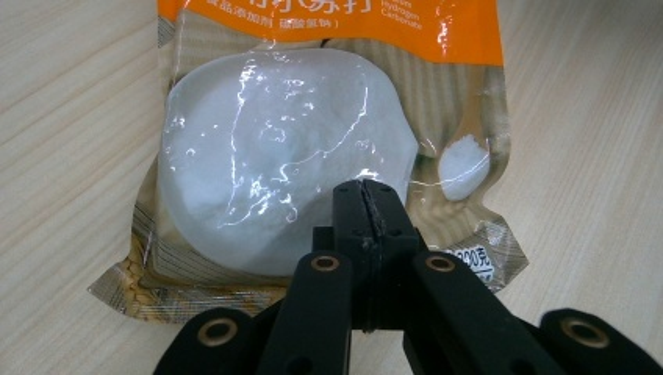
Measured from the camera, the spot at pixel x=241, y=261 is 4.2 in away.
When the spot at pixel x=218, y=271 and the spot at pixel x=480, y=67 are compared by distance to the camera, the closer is the spot at pixel x=218, y=271.
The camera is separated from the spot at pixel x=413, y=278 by 2.7 in.
